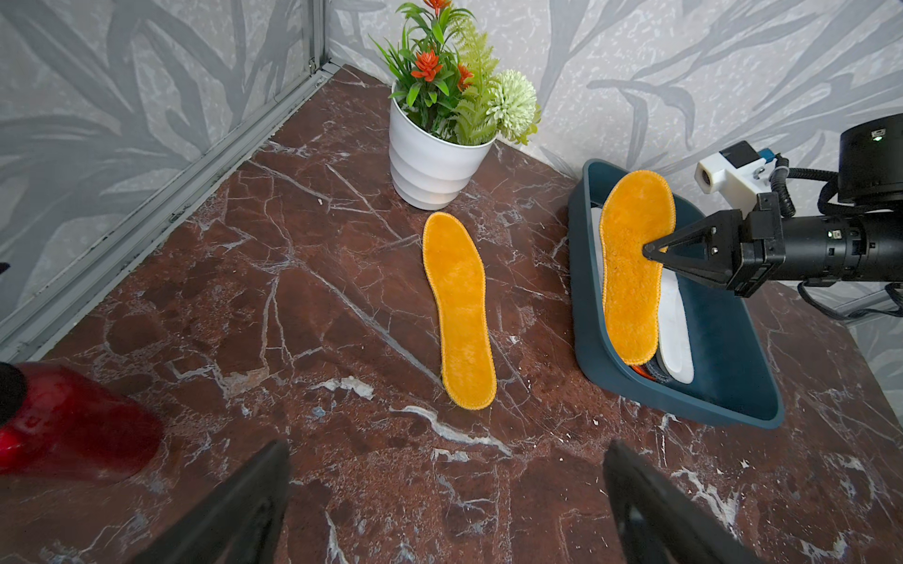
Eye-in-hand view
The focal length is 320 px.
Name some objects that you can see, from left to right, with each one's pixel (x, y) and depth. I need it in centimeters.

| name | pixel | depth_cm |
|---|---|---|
| white flower pot | [428, 172] | 36.1 |
| artificial flower plant | [447, 83] | 31.6 |
| white insole | [674, 355] | 37.6 |
| blue plastic bin | [733, 382] | 40.7 |

